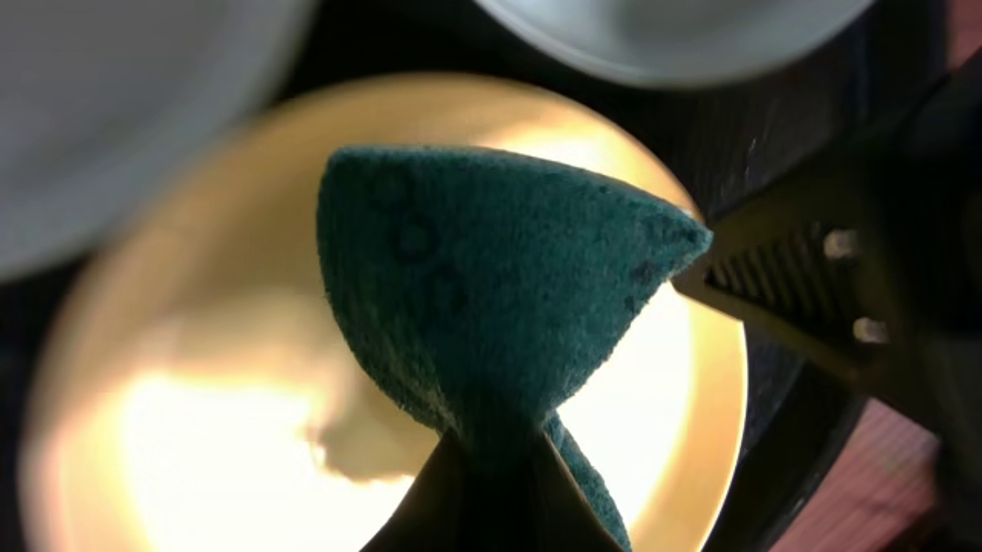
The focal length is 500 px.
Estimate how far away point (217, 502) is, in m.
0.132
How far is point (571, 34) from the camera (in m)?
0.143
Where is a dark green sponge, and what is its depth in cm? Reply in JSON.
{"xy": [491, 292], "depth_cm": 7.8}
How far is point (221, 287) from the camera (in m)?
0.126
